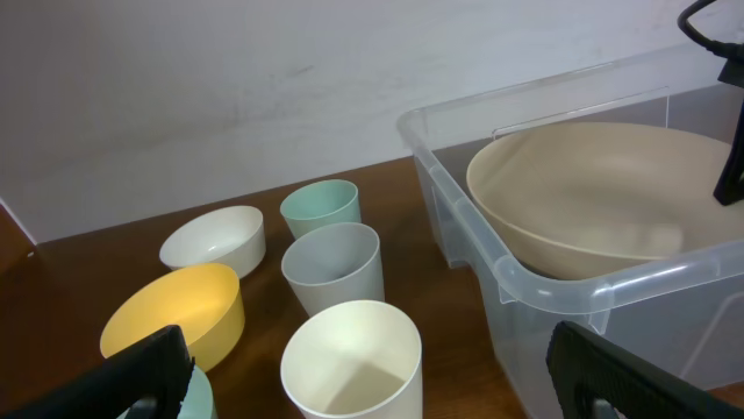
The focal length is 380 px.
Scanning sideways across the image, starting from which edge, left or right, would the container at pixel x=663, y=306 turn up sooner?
right
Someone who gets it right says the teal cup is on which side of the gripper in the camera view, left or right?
left
